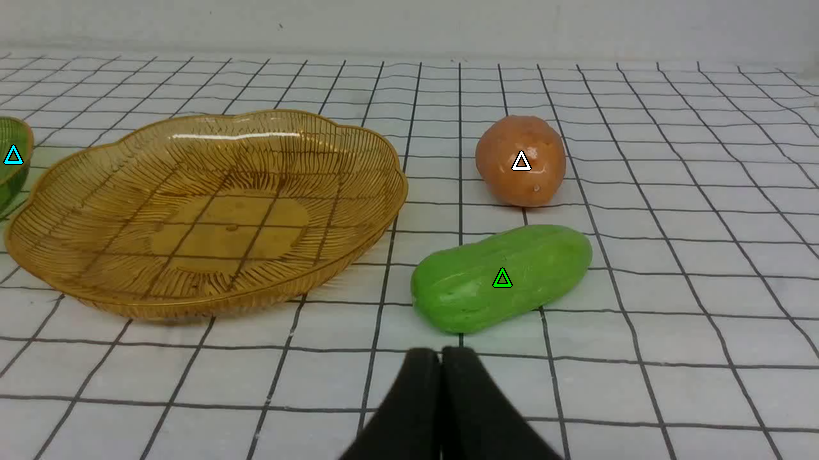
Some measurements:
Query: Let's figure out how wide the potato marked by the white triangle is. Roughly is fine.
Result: Approx. 3 in
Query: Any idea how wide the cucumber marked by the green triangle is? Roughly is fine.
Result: Approx. 2 in
